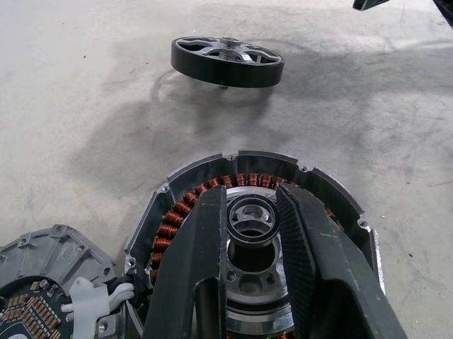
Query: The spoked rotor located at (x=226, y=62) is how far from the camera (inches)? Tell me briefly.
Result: Around 6.8 inches.
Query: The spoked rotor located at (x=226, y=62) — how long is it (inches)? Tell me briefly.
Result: I'd guess 3.0 inches.
